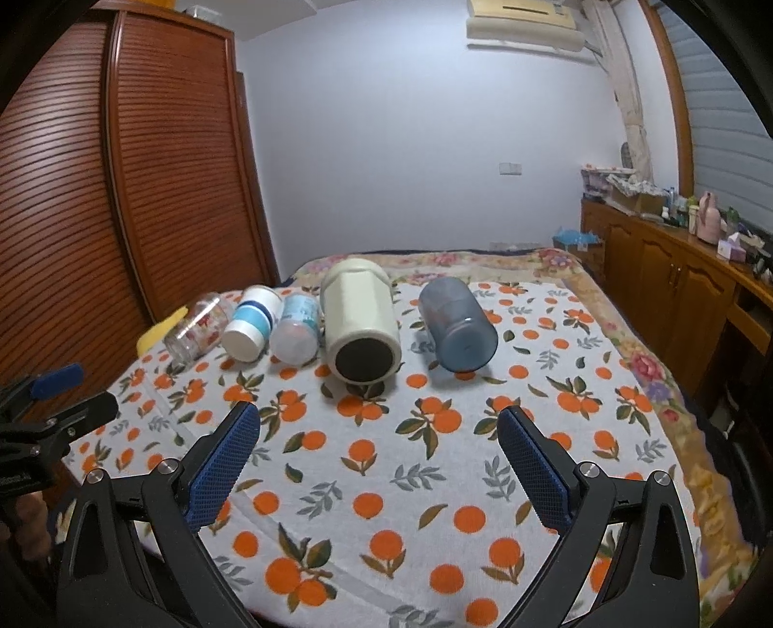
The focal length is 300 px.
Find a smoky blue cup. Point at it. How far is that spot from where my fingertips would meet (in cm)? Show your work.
Where the fingertips would meet: at (380, 402), depth ≈ 12.9 cm
Smoky blue cup: at (457, 325), depth ≈ 26.7 cm
Ahead = object depth − fingertip depth = 26.7 − 12.9 = 13.8 cm
Right of the fingertips ≈ 7.1 cm
Down from the fingertips ≈ -3.2 cm
Straight-line distance = √(ahead² + right² + down²) = √(13.8² + 7.1² + (-3.2)²) = 15.8 cm
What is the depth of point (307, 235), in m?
2.40
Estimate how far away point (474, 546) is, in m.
0.14
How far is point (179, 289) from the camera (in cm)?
88.3
